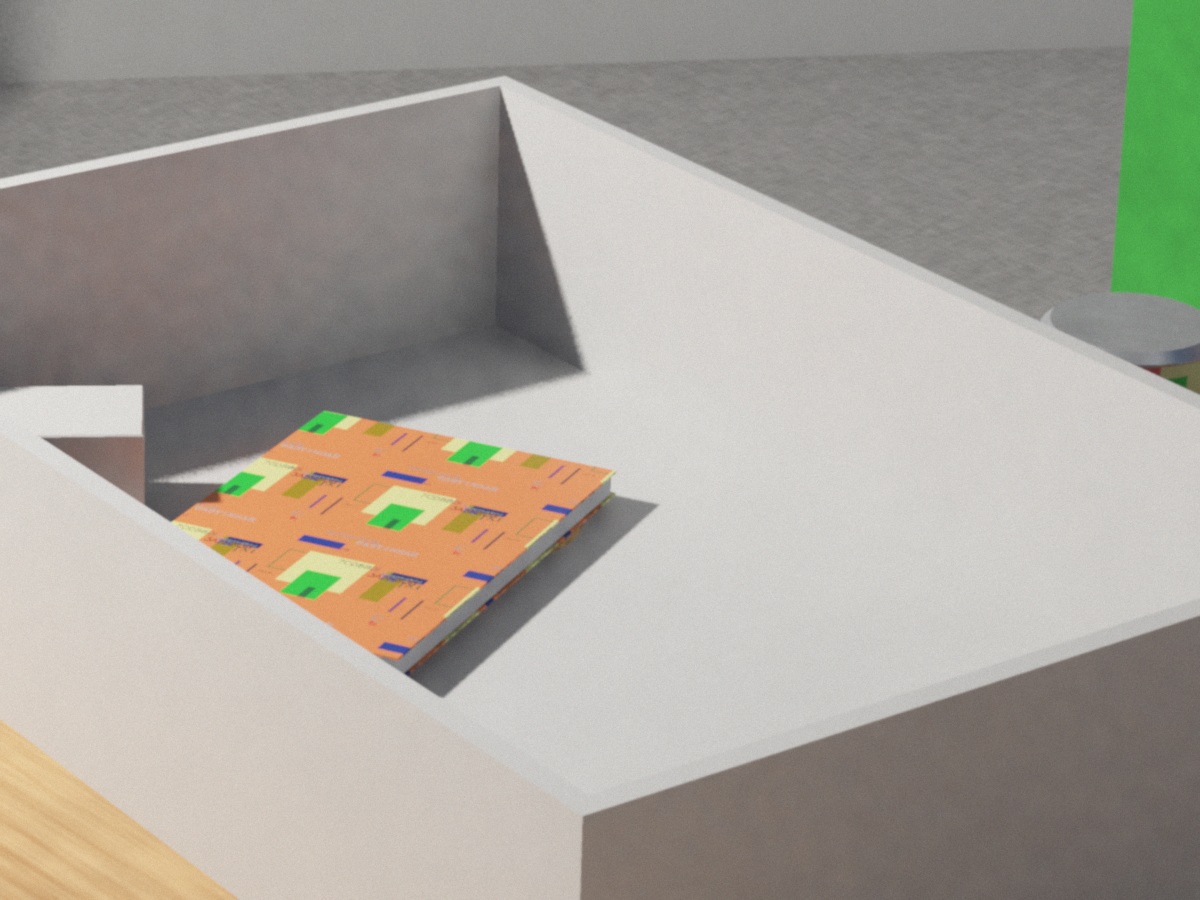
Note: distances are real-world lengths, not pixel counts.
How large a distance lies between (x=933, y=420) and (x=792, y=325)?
0.09 meters

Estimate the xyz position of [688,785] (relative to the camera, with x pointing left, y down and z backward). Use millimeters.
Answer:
(-28, 105, -1356)

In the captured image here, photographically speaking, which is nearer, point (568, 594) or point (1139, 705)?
point (1139, 705)

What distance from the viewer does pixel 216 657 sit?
1.50 m

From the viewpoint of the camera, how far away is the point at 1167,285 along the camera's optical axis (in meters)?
3.46

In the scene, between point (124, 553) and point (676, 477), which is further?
point (676, 477)

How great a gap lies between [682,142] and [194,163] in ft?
10.00

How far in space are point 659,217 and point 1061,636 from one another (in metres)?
0.29

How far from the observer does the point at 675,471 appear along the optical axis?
187.4 cm

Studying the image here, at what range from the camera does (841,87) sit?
16.795 feet

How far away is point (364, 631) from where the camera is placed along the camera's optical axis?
1.68m

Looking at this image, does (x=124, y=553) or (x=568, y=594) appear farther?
(x=568, y=594)

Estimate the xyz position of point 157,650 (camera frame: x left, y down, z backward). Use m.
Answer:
(0.156, 0.071, -1.533)

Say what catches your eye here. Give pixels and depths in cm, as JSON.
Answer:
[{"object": "book", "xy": [394, 527], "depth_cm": 177.5}]

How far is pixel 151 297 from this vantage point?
1903 millimetres

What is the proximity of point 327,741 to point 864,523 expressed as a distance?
1.428 feet

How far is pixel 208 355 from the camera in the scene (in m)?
1.93

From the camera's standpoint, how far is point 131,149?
4847mm
